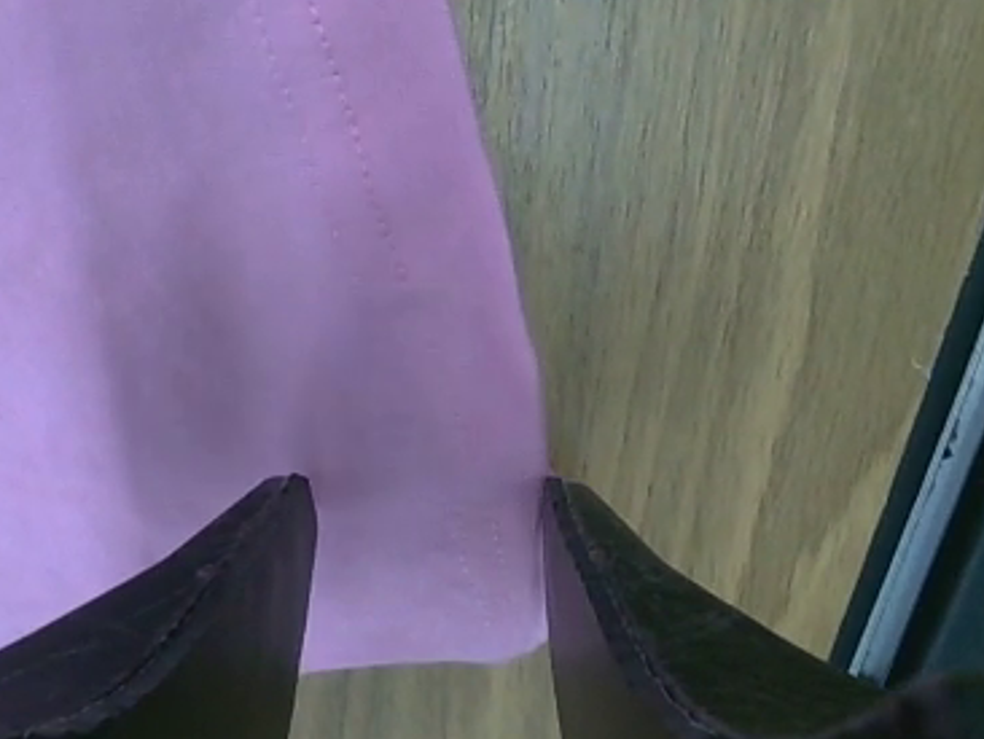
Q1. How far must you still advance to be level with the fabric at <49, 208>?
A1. 1.7 cm.

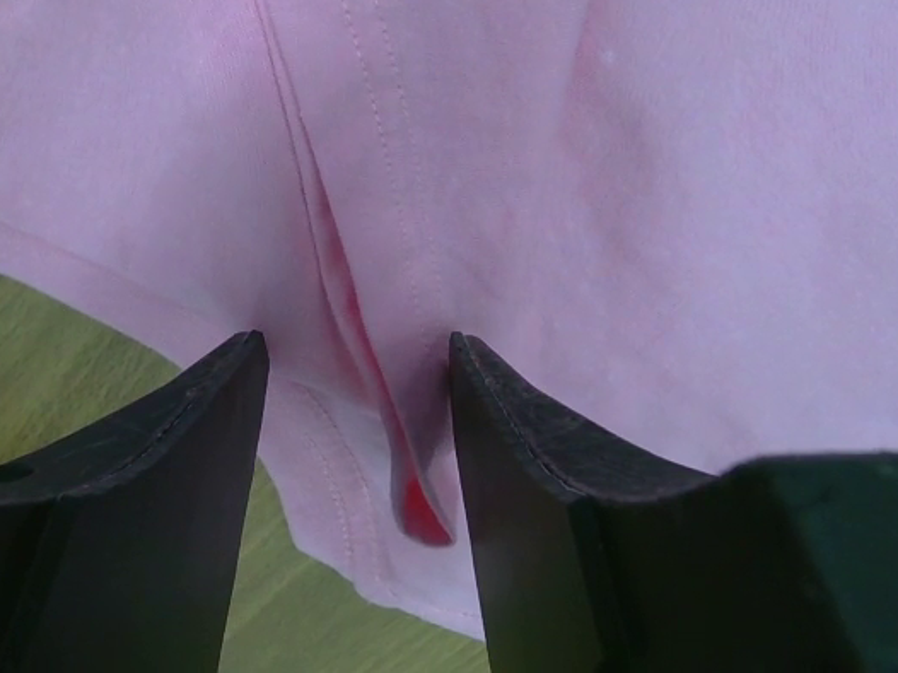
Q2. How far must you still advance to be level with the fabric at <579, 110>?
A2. 3.8 cm.

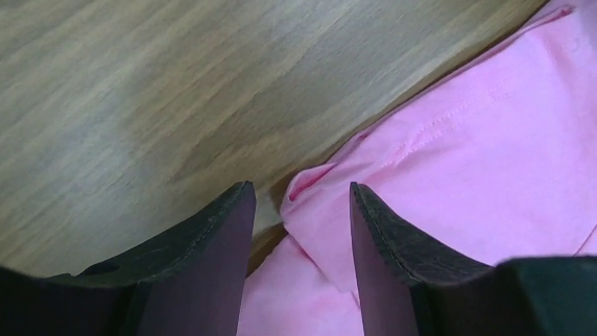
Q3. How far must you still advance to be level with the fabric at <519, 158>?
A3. 5.1 cm.

